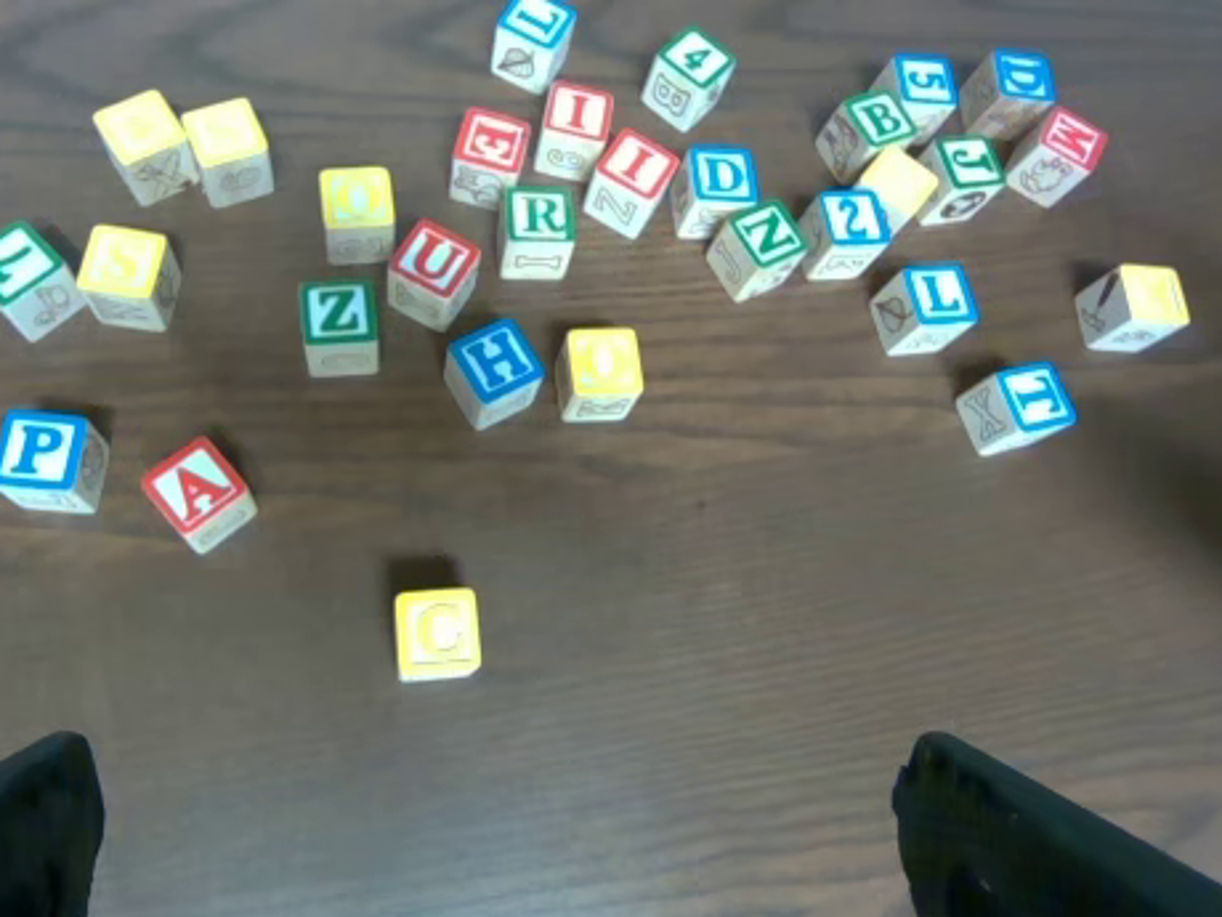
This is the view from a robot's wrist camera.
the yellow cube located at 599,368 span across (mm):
34
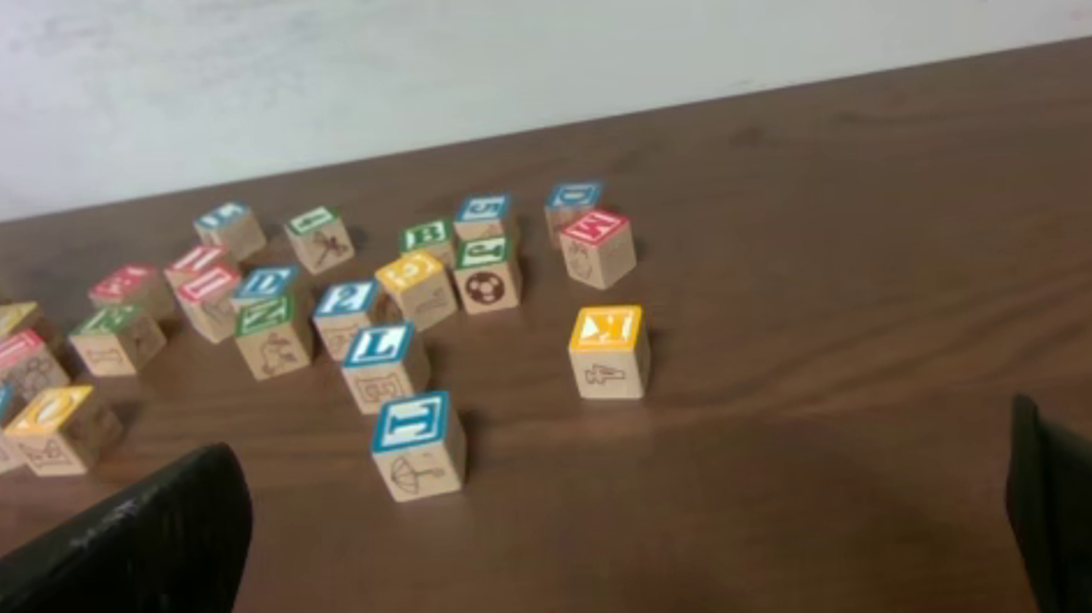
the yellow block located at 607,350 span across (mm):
35
